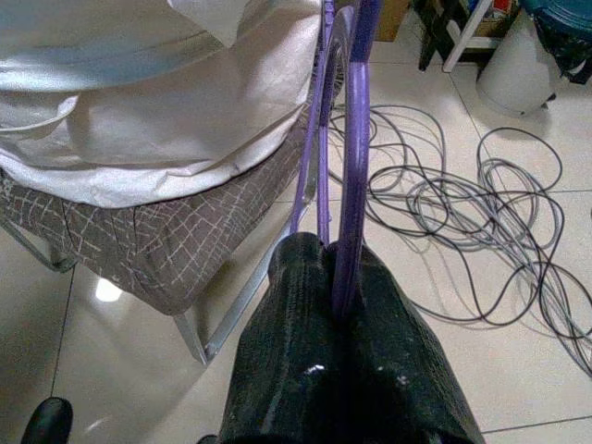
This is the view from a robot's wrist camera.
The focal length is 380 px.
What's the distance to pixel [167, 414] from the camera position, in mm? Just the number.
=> 676
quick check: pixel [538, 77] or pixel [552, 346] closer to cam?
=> pixel [552, 346]
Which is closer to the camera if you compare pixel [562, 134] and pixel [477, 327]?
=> pixel [477, 327]
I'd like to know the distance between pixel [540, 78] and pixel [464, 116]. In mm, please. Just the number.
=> 212
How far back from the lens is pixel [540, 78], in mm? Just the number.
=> 1045
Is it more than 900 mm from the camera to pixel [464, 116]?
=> Yes
